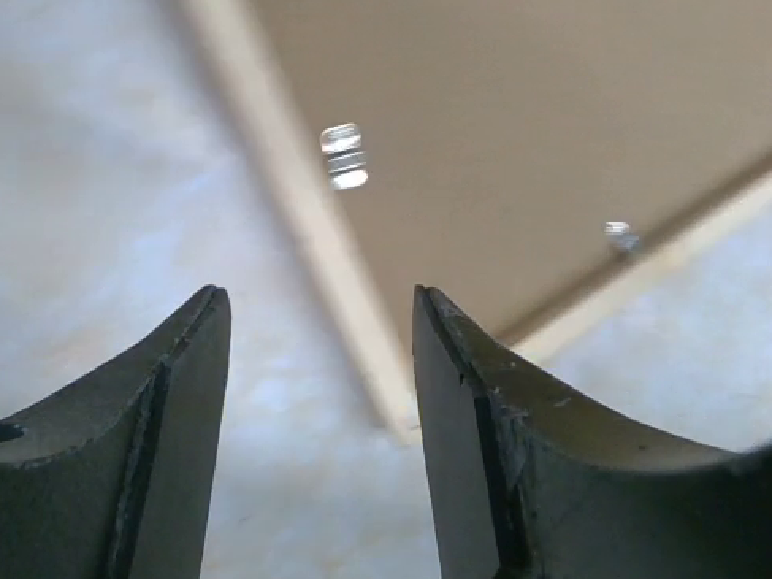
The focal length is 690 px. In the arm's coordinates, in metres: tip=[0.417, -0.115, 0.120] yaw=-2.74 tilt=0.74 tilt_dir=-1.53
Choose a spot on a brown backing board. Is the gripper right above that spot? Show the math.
Brown backing board: at (604, 18)
Where the gripper would land: (231, 219)
Offset right in the image: about 0.158 m
Offset up in the image: about 0.076 m
Image right, in the arm's axes = (cos(yaw), sin(yaw)) = (cos(-2.74), sin(-2.74)) = (-0.920, -0.391)
Image up, in the arm's axes = (-sin(yaw), cos(yaw)) = (0.391, -0.920)
Move = offset right * image right + offset up * image up = 0.158 * (-0.920, -0.391) + 0.076 * (0.391, -0.920) = (-0.116, -0.132) m
New position = tip + move = (0.417, -0.115) + (-0.116, -0.132) = (0.301, -0.247) m
Distance to move = sqrt((-0.116)^2 + (-0.132)^2) = 0.176 m
Lined up (within 0.02 m)? 0.176 >= 0.02, so no
